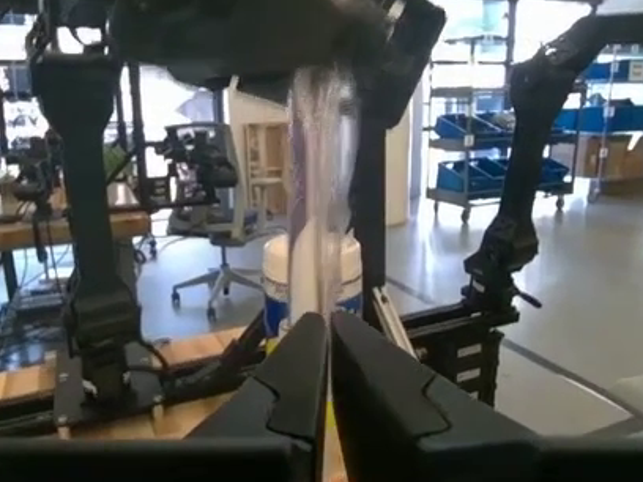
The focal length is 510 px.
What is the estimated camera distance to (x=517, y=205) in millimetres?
782

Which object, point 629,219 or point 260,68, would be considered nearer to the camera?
point 260,68

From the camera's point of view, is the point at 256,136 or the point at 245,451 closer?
the point at 245,451

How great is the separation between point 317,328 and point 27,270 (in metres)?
3.444

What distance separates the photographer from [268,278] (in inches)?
21.22

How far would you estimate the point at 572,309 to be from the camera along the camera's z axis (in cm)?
311.7

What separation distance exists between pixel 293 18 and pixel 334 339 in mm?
75

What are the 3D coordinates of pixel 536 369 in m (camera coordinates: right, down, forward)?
(0.995, 0.598, 2.449)

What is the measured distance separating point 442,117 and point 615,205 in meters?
2.158

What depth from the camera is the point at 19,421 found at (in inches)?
22.38

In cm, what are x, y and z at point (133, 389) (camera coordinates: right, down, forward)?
(-23.0, 18.2, 60.7)

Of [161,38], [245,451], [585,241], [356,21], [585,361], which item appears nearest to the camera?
[245,451]

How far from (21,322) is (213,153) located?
141.7 centimetres

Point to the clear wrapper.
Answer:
(325,263)

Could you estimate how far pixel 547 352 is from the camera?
103.21 inches

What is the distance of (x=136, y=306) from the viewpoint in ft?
1.901

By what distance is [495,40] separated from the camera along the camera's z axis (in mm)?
5153

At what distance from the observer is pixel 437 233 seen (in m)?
4.766
